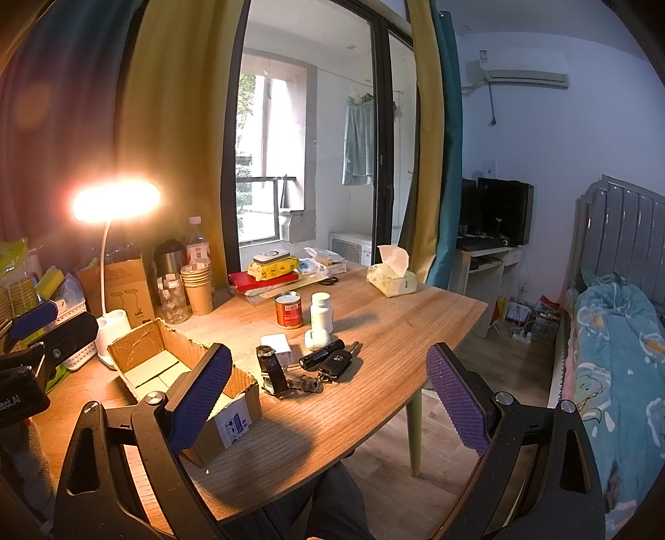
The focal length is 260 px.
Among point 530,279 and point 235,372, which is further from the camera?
point 530,279

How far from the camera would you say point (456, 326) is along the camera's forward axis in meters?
0.491

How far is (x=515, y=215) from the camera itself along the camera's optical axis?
4.686 ft

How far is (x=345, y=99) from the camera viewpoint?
1744 mm

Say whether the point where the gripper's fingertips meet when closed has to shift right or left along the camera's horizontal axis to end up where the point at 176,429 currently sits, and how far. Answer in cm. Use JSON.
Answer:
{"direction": "left", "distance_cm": 5.1}

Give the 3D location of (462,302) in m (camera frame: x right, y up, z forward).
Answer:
(0.346, -0.081, 0.594)

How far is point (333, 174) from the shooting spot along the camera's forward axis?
2.551 meters

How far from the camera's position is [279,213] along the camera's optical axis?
2594mm

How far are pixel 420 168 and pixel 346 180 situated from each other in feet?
3.414

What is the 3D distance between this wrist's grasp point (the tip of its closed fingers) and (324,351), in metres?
0.300

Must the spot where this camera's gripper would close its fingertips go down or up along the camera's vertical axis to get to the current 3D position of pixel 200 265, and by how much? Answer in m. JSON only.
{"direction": "up", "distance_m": 0.050}

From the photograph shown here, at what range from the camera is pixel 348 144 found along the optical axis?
6.650 feet

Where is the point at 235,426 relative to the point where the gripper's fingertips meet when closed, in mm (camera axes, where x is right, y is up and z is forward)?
(-108, -142, 113)

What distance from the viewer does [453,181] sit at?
1079 millimetres

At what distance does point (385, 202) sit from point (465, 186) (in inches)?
29.64

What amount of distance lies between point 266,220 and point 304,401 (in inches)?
97.44

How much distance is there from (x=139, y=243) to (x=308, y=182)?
6.931 ft

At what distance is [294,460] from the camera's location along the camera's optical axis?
23.0 cm

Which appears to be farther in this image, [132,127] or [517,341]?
[517,341]

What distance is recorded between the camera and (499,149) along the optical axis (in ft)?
5.264

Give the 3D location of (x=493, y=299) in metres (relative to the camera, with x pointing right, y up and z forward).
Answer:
(1.149, -0.197, 1.507)

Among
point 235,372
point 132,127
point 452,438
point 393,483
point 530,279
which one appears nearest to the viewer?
point 235,372

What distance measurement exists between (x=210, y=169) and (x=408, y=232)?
3.389 feet

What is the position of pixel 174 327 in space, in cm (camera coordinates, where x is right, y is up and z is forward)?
(-34.7, -12.7, 49.7)

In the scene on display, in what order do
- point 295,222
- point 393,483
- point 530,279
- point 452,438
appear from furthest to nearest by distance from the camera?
point 295,222, point 530,279, point 452,438, point 393,483

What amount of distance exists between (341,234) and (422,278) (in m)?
1.607

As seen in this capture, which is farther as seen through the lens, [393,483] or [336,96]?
[336,96]
